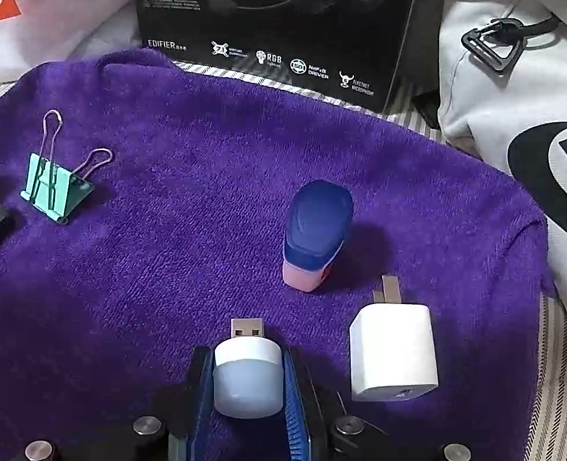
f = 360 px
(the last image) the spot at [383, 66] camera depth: 20.8 cm
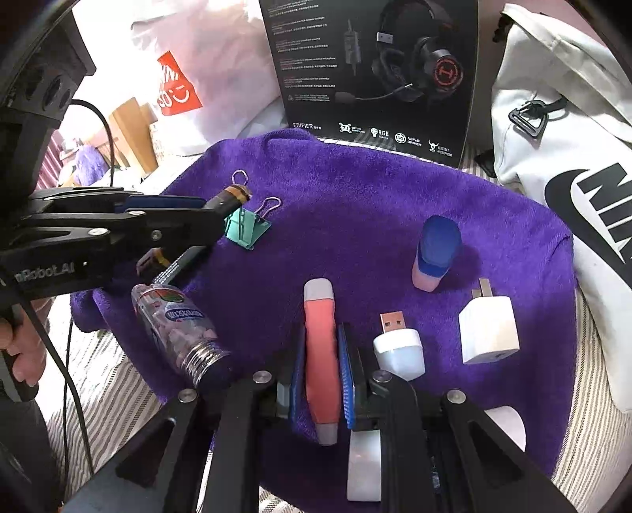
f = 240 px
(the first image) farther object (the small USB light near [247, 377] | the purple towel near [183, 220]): the purple towel
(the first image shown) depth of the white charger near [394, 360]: 10.1 cm
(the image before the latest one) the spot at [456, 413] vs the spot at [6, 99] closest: the spot at [456, 413]
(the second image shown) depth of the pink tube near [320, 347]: 11.2 cm
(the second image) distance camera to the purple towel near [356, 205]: 17.7 cm
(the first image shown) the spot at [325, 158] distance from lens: 17.5 cm
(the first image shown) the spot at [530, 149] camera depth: 13.9 cm
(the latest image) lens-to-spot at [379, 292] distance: 13.8 cm
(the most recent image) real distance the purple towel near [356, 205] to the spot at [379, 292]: 7.2 cm
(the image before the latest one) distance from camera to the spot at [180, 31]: 24.1 cm
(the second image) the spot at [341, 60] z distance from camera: 16.7 cm
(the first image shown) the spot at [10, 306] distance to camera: 12.6 cm
